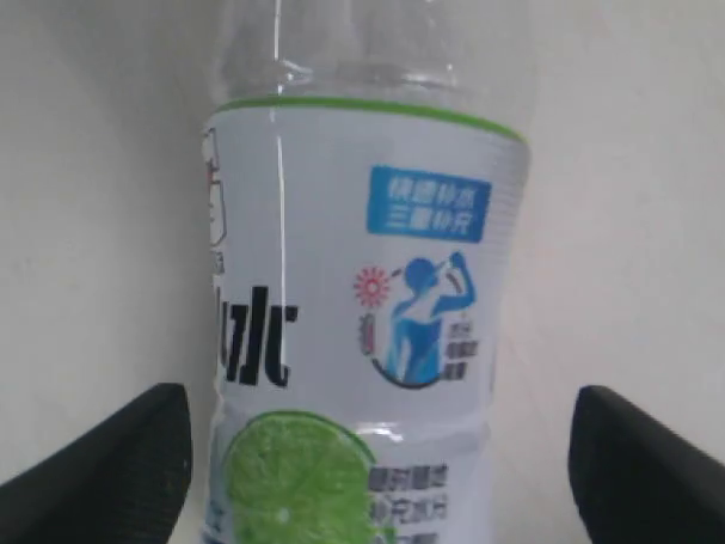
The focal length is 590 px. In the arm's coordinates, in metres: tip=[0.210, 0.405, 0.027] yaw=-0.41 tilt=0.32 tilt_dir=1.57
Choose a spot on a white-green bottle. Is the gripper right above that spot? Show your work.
White-green bottle: pixel (358, 299)
Where the gripper would land: (377, 420)
Gap right in the picture ≈ -0.002 m
Gap up in the picture ≈ 0.027 m
Picture right, in the arm's axes = (cos(yaw), sin(yaw)) = (cos(-0.41), sin(-0.41)) = (0.917, -0.399)
Picture up, in the arm's axes = (-sin(yaw), cos(yaw)) = (0.399, 0.917)
Move = gap right × picture right + gap up × picture up = -0.002 × (0.917, -0.399) + 0.027 × (0.399, 0.917) = (0.009, 0.026) m
Target = tip + move = (0.210, 0.405) + (0.009, 0.026) = (0.219, 0.431) m
Length of the move = √(0.009² + 0.026²) = 0.028 m
Lined up (within 0.02 m)? 0.028 ≥ 0.02, so no
